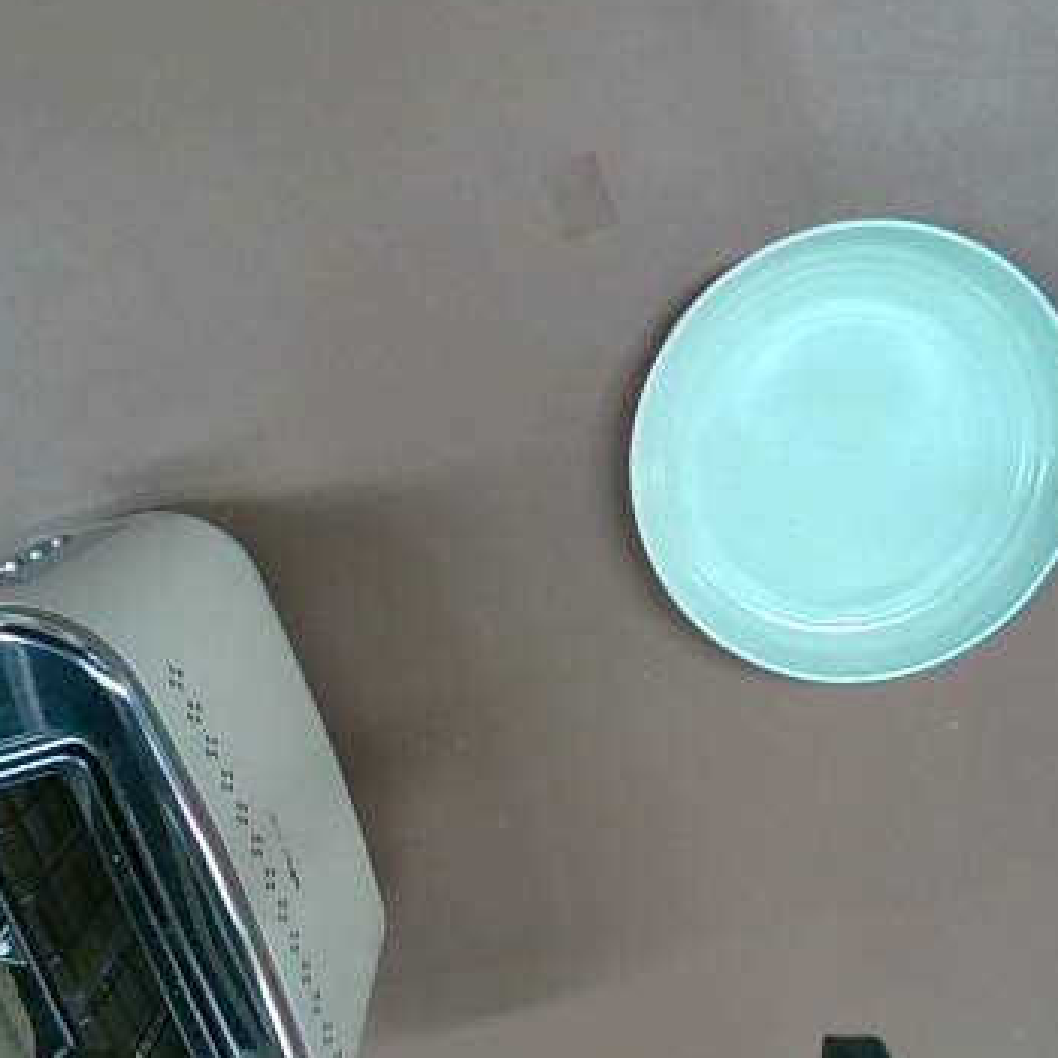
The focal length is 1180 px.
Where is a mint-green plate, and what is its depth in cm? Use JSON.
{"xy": [860, 457], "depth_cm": 51.7}
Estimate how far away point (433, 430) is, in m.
0.515
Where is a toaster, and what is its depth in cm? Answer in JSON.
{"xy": [80, 714], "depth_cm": 35.4}
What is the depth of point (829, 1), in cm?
47.2
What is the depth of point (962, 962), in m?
0.599
